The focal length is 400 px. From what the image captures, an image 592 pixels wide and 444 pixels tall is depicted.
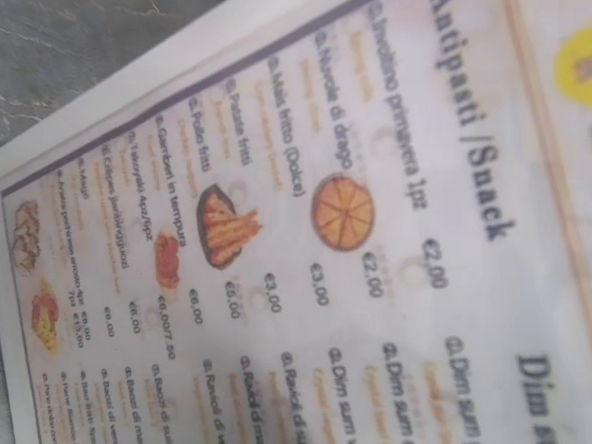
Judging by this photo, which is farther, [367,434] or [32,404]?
[32,404]

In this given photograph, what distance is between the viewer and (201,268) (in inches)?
4.29

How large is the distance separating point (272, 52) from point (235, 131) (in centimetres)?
2.1

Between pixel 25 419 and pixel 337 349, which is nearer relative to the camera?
pixel 337 349

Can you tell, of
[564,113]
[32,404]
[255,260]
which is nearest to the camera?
[564,113]

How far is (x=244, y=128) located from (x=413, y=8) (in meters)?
0.044

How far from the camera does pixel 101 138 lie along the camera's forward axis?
12.5cm

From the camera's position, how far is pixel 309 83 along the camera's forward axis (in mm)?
100

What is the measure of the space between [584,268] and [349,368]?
0.045 meters

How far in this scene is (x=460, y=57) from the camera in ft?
0.287

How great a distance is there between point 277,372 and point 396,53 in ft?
0.240

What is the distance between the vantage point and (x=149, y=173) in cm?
11.8

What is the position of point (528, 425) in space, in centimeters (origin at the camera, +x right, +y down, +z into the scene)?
(4.1, 3.5, 8.2)

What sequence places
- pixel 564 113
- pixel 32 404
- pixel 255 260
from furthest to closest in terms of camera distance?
pixel 32 404
pixel 255 260
pixel 564 113

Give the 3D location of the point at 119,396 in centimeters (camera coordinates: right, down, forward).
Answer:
(-5.7, 5.3, 11.9)

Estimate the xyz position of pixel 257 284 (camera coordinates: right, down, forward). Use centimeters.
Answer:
(-1.0, 1.5, 10.2)

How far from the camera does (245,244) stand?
4.08 inches

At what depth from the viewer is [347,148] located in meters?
0.095

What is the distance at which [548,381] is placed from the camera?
8.1cm

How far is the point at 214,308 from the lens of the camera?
0.351 ft

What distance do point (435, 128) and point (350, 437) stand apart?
0.212 feet

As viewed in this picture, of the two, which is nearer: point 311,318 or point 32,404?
point 311,318

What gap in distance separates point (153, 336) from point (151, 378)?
0.012 m
